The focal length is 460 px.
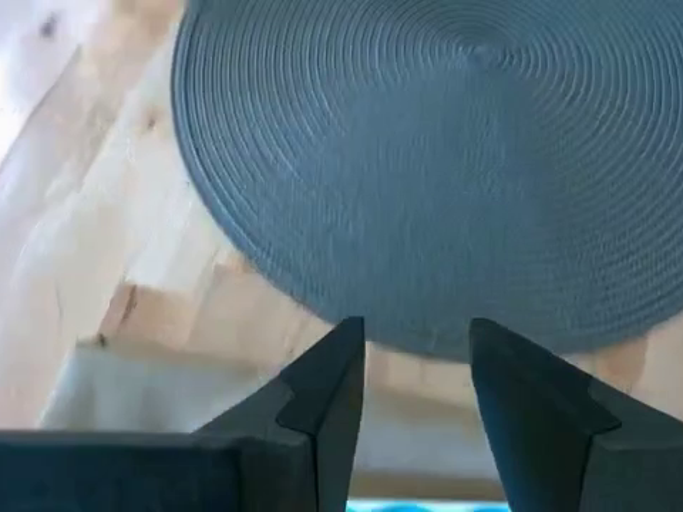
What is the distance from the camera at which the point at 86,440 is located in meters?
0.036

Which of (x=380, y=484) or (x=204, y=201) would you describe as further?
(x=204, y=201)

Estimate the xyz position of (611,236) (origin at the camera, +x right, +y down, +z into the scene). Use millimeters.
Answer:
(148, -11, 241)

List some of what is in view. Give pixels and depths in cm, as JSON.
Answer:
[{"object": "mat", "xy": [485, 158], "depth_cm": 26.1}]

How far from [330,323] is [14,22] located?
0.283 meters

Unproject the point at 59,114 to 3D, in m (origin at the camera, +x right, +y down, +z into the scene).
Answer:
(-0.165, -0.083, 0.281)

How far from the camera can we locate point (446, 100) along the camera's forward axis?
0.276m

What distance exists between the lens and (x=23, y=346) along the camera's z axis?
23.3 centimetres

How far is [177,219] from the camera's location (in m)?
0.254

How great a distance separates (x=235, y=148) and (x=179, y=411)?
0.470ft

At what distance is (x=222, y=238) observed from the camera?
24.9cm

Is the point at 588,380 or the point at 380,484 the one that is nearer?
the point at 588,380

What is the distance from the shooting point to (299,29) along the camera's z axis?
29.7 centimetres

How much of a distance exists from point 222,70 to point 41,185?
0.121 metres

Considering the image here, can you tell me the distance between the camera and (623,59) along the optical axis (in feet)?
0.933

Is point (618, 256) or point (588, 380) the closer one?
point (588, 380)

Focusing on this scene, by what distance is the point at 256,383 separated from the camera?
21.7 centimetres
